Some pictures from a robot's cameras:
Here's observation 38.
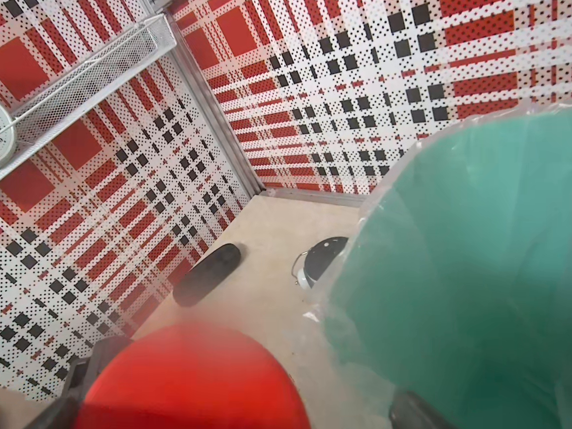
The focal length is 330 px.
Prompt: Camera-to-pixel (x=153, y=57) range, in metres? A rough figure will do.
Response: 0.61m

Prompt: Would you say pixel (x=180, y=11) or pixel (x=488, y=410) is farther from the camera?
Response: pixel (x=180, y=11)

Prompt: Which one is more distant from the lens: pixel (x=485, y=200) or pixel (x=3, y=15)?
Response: pixel (x=3, y=15)

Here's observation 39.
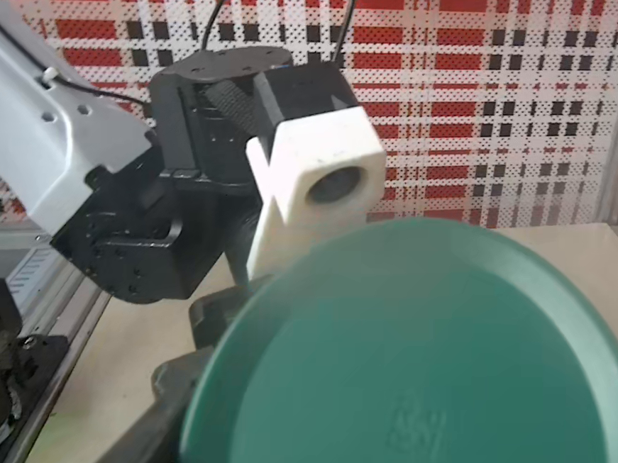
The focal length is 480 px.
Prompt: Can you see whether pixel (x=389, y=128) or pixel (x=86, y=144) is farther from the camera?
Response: pixel (x=389, y=128)

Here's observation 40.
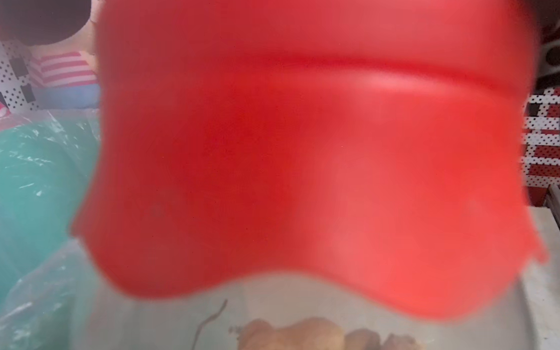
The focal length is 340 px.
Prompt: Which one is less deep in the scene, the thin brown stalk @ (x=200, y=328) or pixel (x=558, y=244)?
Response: the thin brown stalk @ (x=200, y=328)

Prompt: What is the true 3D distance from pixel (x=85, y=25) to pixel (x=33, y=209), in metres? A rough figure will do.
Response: 0.26m

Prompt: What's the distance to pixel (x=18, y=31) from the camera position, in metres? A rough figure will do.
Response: 0.45m

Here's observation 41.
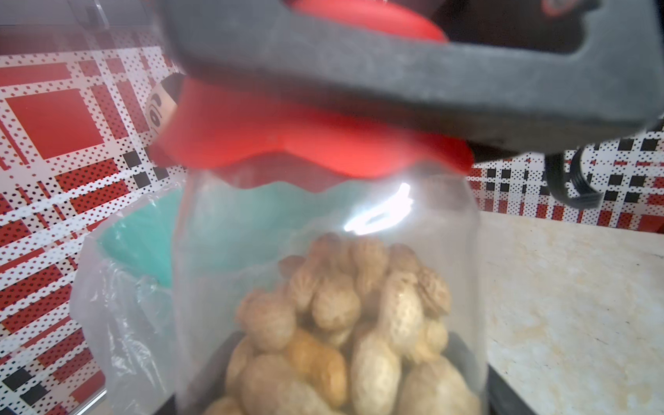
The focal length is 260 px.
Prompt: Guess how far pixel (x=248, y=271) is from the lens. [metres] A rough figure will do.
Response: 0.06m

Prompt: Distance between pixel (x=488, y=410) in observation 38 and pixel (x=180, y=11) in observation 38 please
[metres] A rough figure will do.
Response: 0.75m

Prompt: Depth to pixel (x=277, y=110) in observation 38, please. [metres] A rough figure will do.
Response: 0.70m

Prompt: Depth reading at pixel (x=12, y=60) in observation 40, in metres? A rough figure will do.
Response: 0.49m

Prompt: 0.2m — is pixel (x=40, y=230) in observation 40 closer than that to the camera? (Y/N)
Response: N

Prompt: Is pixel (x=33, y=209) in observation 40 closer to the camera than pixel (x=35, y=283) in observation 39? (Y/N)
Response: Y

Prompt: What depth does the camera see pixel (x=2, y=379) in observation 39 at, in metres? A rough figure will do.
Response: 0.52m

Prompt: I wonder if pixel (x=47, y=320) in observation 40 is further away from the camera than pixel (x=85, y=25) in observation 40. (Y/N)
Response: N

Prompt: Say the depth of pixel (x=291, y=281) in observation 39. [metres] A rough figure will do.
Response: 0.10m

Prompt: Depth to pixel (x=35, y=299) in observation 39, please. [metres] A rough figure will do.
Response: 0.66m

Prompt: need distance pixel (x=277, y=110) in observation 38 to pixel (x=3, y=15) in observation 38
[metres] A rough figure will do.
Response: 0.50m

